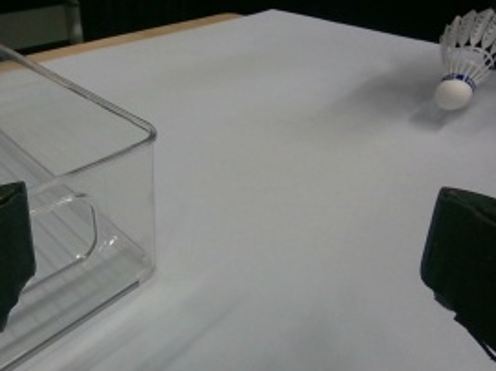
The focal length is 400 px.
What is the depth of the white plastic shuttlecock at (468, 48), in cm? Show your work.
Physical size ≈ 8.4 cm
Opposite edges: (449, 108), (479, 14)
Apparent size = √((479 - 449)² + (108 - 14)²) = 99 px
Depth = focal length · physical size / apparent size = 400 · 8.4 / 99 = 33.9 cm
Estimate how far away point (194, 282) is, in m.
0.20
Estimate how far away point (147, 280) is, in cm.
19.7
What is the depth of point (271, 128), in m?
0.33
